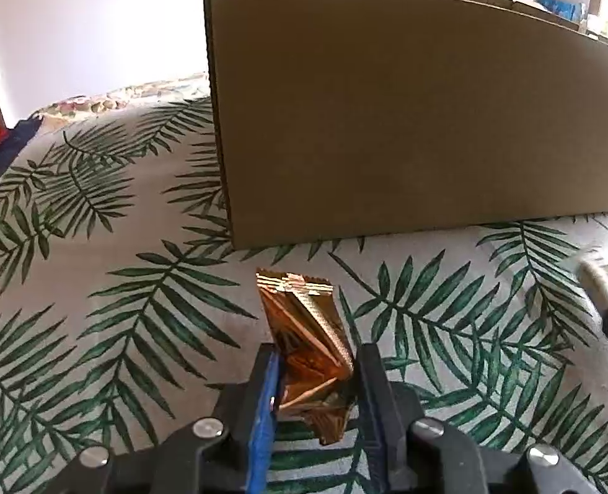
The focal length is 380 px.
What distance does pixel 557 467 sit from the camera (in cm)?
5.6

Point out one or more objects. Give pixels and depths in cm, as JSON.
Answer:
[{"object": "crinkled copper-gold snack wrapper", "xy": [306, 330], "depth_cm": 11.5}, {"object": "tall open cardboard box", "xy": [424, 119], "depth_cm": 14.7}]

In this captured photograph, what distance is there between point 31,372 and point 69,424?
35mm

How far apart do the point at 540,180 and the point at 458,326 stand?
0.340 feet

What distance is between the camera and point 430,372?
0.14m

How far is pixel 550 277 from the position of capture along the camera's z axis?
0.578 feet

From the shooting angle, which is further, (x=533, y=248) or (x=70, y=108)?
(x=70, y=108)

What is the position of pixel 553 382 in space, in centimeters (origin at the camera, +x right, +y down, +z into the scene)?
(10.7, 5.8, 13.1)

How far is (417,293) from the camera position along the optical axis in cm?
16.9

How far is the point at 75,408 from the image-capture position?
0.12m

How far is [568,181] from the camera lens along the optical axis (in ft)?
0.62

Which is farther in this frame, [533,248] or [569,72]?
[533,248]

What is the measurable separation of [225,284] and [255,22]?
0.11 meters

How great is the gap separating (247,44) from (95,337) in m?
0.13

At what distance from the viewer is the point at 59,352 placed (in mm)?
137

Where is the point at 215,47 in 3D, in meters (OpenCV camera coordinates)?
(-0.031, -0.068, 0.115)

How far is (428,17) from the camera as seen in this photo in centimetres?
11.4

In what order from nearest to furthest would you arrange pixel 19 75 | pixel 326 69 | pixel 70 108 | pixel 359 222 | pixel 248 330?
pixel 326 69, pixel 248 330, pixel 359 222, pixel 70 108, pixel 19 75
